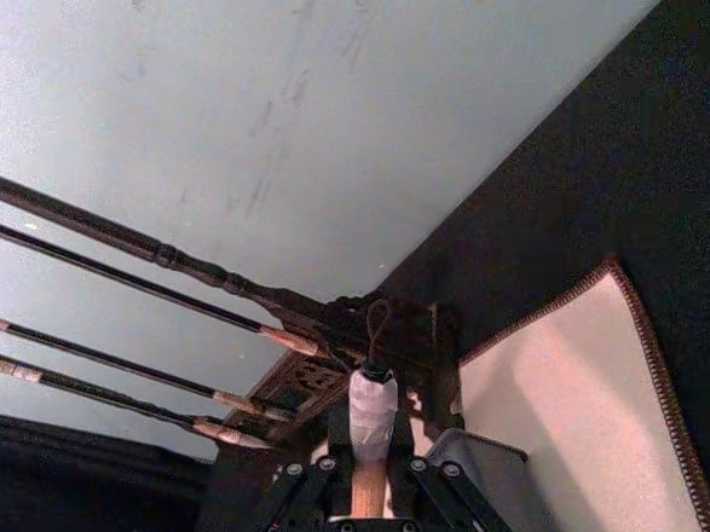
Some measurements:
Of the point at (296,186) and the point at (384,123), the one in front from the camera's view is the point at (384,123).
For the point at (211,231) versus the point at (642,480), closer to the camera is the point at (642,480).
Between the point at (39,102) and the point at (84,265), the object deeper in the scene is the point at (39,102).
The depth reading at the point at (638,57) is 28 cm.
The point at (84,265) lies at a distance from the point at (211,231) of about 23 cm.
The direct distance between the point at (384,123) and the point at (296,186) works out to 10 cm.
